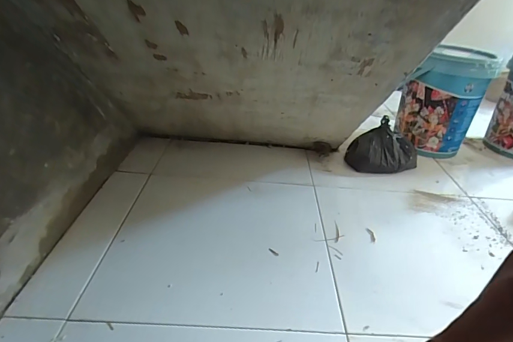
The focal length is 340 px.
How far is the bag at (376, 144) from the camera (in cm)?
118.9
